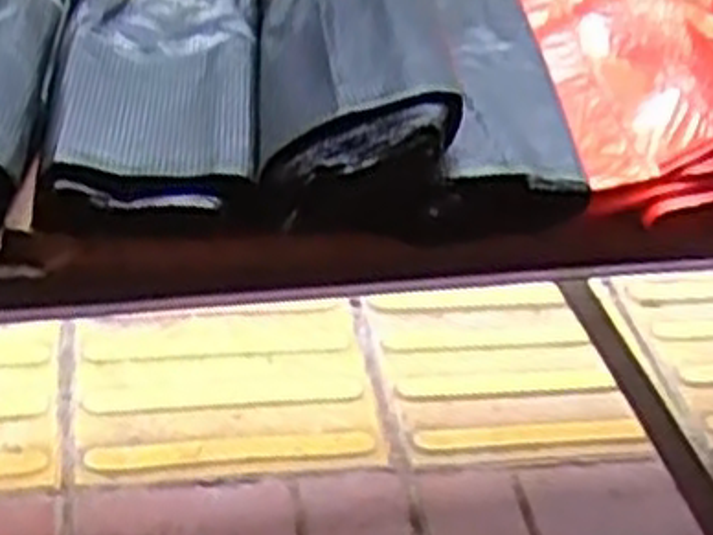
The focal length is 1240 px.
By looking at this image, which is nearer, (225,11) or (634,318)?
(225,11)

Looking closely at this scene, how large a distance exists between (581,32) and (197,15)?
0.625 ft

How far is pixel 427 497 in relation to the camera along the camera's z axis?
1139 mm

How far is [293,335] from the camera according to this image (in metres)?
1.30

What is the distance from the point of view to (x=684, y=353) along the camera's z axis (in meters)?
1.40

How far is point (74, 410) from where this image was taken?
3.896 feet

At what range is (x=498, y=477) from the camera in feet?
3.90

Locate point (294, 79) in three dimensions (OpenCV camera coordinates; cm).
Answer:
(-2.5, -7.8, 51.0)

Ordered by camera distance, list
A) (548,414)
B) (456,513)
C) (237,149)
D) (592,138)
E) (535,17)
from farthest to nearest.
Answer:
(548,414) > (456,513) > (535,17) > (592,138) > (237,149)

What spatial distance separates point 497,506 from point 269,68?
2.326ft

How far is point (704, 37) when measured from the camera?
62.1cm

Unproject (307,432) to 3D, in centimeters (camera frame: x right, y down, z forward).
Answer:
(-4.7, 15.9, 119.4)

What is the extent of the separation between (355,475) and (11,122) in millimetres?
712

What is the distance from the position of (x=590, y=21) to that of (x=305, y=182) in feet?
0.72

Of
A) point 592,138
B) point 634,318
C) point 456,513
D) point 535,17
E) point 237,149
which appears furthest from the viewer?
point 634,318

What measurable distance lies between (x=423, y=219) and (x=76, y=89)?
0.506 ft

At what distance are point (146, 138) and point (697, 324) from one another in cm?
108.3

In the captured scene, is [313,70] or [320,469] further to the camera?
[320,469]

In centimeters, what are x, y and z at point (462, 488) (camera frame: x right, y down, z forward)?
(9.9, 20.7, 116.4)

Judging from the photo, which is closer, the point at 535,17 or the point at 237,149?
the point at 237,149

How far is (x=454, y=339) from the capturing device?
1343 millimetres

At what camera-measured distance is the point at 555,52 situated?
2.001ft

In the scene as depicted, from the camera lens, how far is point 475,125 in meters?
0.51
